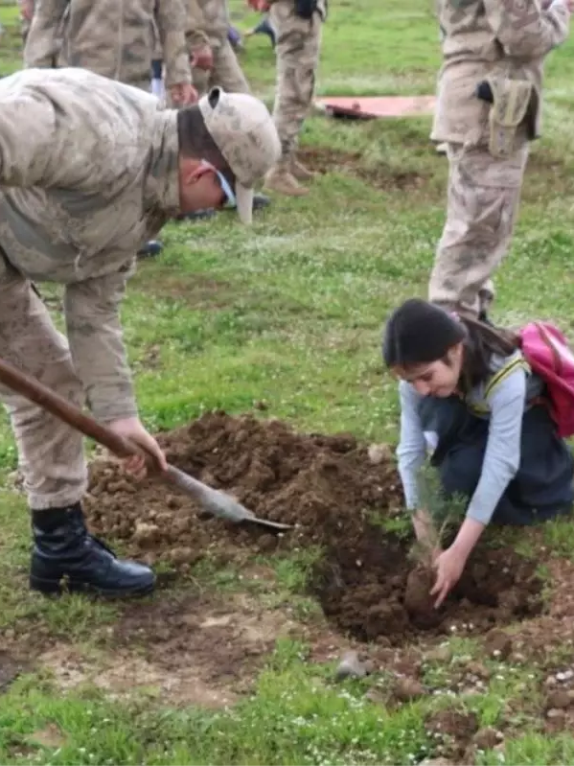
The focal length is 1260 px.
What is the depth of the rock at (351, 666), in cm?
411.3
